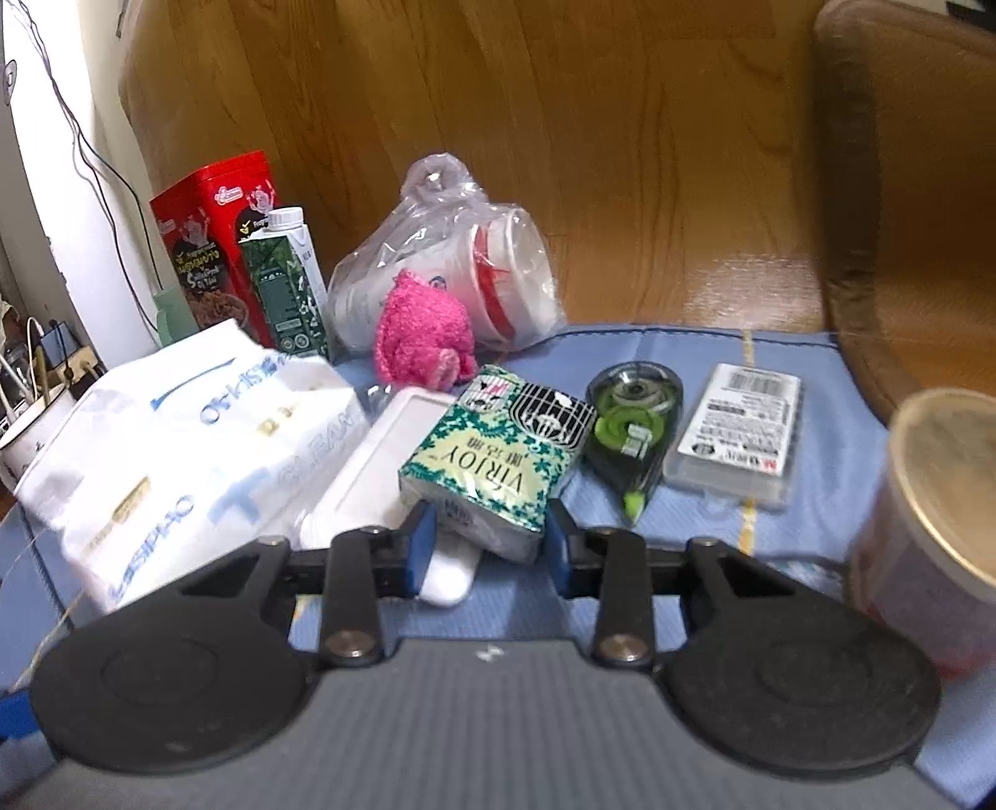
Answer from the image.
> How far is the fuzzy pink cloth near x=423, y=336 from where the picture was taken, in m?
0.245 meters
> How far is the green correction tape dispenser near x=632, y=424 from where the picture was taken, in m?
0.192 meters
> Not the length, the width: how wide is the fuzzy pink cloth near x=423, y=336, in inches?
2.1 inches
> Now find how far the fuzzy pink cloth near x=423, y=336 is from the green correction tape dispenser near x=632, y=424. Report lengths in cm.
11.8 centimeters
